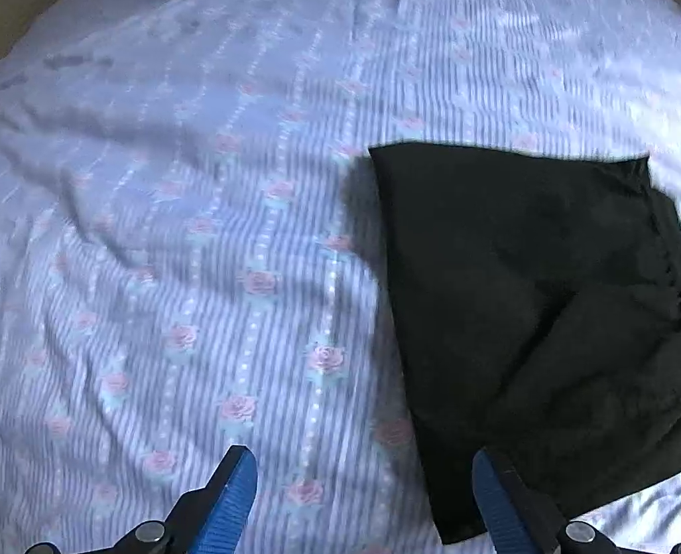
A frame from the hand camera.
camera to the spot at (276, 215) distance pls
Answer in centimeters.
The camera is 30.0 centimeters from the spot at (276, 215).
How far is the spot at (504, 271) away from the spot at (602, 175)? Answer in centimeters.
Looks like 13.0 centimeters.
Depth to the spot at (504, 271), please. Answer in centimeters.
Somewhere near 26.2 centimeters.
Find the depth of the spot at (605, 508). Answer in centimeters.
I'd estimate 20.3 centimeters.
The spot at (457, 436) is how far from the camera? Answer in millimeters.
The depth is 220 millimeters.
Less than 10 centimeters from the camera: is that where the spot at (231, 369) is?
no
